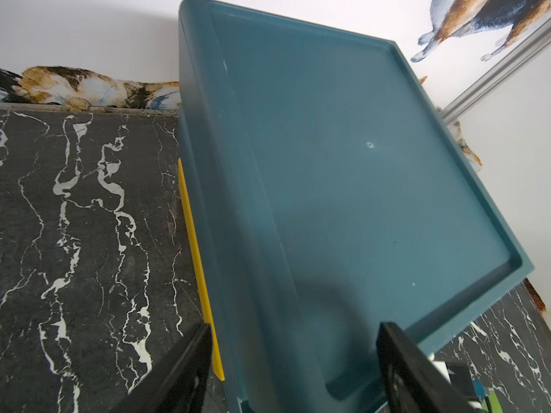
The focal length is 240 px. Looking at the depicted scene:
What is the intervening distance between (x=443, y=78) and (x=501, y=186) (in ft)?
0.959

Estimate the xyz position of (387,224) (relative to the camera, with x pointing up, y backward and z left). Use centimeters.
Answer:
(-0.9, -12.5, -6.0)

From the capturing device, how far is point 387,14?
13.18 inches

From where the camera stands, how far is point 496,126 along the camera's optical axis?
1.796 ft

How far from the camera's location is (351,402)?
0.085m

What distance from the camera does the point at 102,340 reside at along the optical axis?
0.825 ft

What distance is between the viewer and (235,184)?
0.107 meters

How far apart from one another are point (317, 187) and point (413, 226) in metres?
0.060

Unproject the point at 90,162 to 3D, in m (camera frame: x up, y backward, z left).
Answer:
(0.050, -0.308, 0.216)

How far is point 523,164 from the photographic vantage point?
0.513 m

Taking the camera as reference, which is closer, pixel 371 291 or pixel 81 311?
pixel 371 291

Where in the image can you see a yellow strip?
(199, 268)

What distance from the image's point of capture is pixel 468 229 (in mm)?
145

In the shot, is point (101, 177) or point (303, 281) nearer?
point (303, 281)

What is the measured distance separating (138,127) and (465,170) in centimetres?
37.5

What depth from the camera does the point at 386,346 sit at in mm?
88

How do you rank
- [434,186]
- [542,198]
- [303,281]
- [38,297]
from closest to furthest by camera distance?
[303,281], [434,186], [38,297], [542,198]

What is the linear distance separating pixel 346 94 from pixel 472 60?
1.789ft
